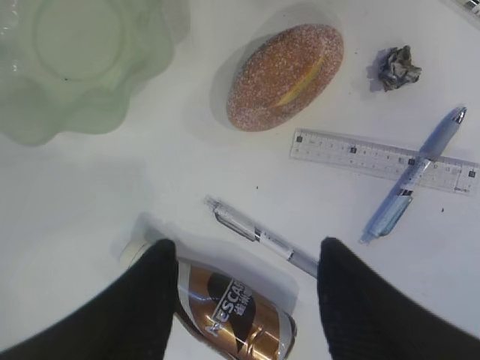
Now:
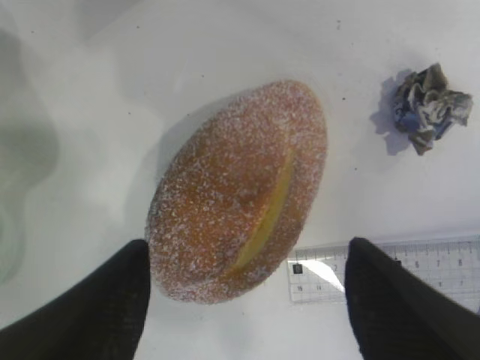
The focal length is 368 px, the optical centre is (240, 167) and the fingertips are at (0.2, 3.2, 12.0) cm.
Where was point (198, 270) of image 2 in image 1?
[260, 97]
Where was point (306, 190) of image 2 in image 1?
[324, 75]
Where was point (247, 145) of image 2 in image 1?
[305, 43]
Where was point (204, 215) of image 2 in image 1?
[274, 68]
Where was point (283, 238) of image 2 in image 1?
[306, 94]
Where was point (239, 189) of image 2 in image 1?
[295, 61]
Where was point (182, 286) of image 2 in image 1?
[247, 106]
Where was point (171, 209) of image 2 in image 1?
[259, 62]
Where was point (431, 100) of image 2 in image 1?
[399, 62]
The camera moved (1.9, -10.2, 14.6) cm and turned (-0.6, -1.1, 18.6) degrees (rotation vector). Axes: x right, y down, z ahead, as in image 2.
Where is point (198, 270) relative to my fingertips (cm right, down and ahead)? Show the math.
Match in image 1: (260, 97)
Lens distortion: small
With the camera's turn undone = (260, 97) rotated by (0.6, 1.1, -18.6) degrees = (243, 89)
Parallax in y = 89 - 270 = -181 px
Pixels from centre = 89 - 167 = -78 px
Depth = (focal length · move down - pixels from centre · move ahead) / parallax = (368 · (-10.2) - (-78) · 14.6) / (-181) = (-3753.6 - (-1138.8)) / (-181) = -2614.8 / (-181) = 14.4 cm
Right of the camera = (x - centre x) · depth / focal length = (198 - 240) · 14.4 / 368 = -1.6 cm
Down from the camera = (y - centre y) · depth / focal length = (270 - 167) · 14.4 / 368 = 4.0 cm
From the fingertips = (right, down, depth) - fingertips = (-1.6, 4.0, 14.4) - (0.2, 3.2, 12.0) = (-1.8, 0.8, 2.4) cm
Would the fingertips close on that exact spot? no
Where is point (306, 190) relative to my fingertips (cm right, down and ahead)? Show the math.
Match in image 1: (324, 75)
Lens distortion: small
With the camera's turn undone = (324, 75) rotated by (0.6, 1.1, -18.6) degrees = (297, 47)
Parallax in y = 47 - 190 = -143 px
Pixels from centre = 47 - 167 = -120 px
Depth = (focal length · move down - pixels from centre · move ahead) / parallax = (368 · (-10.2) - (-120) · 14.6) / (-143) = (-3753.6 - (-1752)) / (-143) = -2001.6 / (-143) = 14.0 cm
Right of the camera = (x - centre x) · depth / focal length = (306 - 240) · 14.0 / 368 = 2.5 cm
Down from the camera = (y - centre y) · depth / focal length = (190 - 167) · 14.0 / 368 = 0.9 cm
From the fingertips = (right, down, depth) - fingertips = (2.5, 0.9, 14.0) - (0.2, 3.2, 12.0) = (2.3, -2.3, 2.0) cm
Would the fingertips close on that exact spot? no
